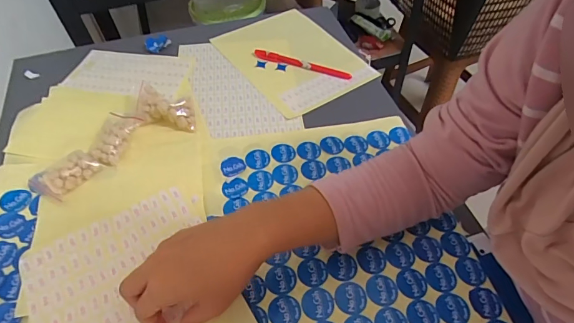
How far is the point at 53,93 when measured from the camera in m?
0.507

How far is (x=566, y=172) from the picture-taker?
24.3 centimetres

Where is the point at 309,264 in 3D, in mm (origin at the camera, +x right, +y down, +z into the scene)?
(22, 99, 361)

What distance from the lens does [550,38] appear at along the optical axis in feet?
0.748

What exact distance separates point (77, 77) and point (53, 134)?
4.29 inches

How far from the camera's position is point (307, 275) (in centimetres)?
35.5

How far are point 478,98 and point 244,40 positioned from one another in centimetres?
39.2

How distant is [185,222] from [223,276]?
0.125m

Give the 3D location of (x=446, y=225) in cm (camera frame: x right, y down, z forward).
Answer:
(16.6, 6.7, 39.3)

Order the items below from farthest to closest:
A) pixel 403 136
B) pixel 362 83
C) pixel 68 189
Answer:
pixel 362 83 > pixel 403 136 > pixel 68 189

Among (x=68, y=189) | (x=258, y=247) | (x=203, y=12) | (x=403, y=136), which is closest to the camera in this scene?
(x=258, y=247)

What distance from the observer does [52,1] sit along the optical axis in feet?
2.674

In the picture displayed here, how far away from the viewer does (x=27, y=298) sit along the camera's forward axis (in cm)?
33.5

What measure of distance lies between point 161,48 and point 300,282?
41.6 cm

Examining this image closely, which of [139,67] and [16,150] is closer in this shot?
[16,150]

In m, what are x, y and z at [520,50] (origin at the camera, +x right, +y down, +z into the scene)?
(0.155, -0.073, 0.249)

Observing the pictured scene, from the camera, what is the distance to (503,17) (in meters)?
1.067

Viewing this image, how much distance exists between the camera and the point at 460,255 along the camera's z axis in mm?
372

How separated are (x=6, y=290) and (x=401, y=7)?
146.6 cm

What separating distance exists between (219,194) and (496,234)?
26.4 centimetres

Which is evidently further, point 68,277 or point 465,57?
point 465,57

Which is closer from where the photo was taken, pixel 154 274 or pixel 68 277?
pixel 154 274

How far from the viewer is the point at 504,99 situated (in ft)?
0.887
